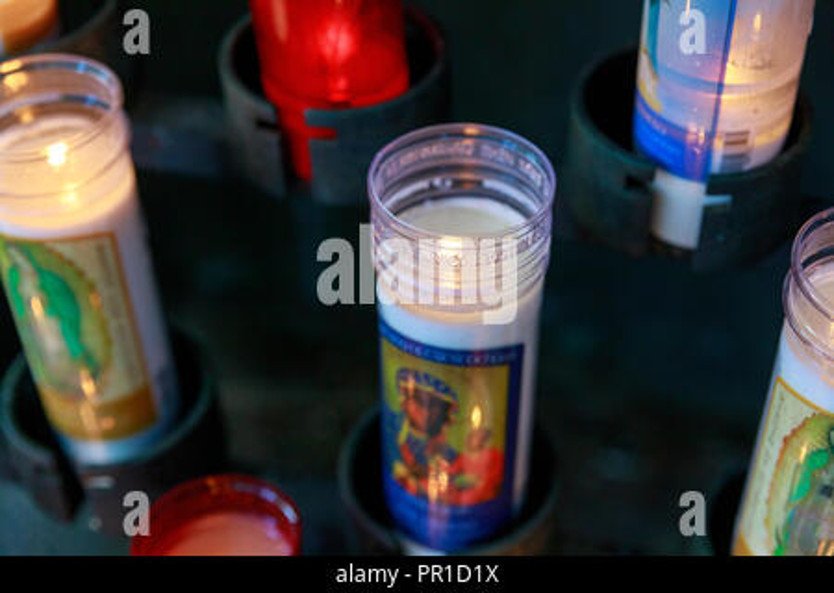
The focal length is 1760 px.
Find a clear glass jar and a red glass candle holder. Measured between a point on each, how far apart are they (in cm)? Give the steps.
Clear glass jar: pixel (458, 325), depth ~ 62.1 cm
Red glass candle holder: pixel (221, 519), depth ~ 70.2 cm
Offset across the image ~ 12.2 cm
Depth offset = 70.2 - 62.1 = 8.1 cm
Total distance = sqrt(offset across the image**2 + depth offset**2) = sqrt(12.2**2 + 8.1**2) = 14.6 cm
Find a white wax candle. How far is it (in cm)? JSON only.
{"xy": [475, 334], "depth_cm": 62.5}
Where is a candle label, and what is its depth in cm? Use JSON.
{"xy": [449, 438], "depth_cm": 65.8}
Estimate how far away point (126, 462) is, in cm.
71.6
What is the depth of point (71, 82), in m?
0.68
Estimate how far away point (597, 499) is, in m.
0.80
